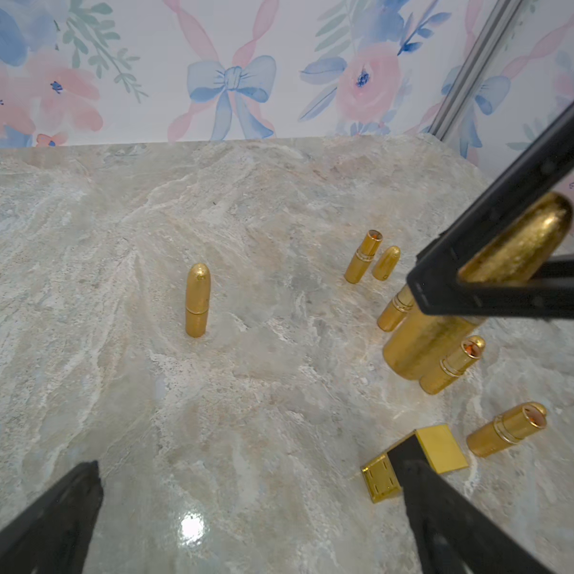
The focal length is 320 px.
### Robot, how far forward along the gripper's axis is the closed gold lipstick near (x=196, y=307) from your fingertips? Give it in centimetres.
About 16.1 centimeters.

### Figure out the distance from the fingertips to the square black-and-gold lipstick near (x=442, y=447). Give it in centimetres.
About 13.9 centimeters.

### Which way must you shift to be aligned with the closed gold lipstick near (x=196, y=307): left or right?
Left.

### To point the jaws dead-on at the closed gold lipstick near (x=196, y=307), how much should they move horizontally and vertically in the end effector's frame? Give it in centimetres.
4.5 centimeters left, 3.8 centimeters down.

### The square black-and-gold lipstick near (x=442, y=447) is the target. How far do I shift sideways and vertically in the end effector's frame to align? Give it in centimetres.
10.6 centimeters right, 6.6 centimeters down.

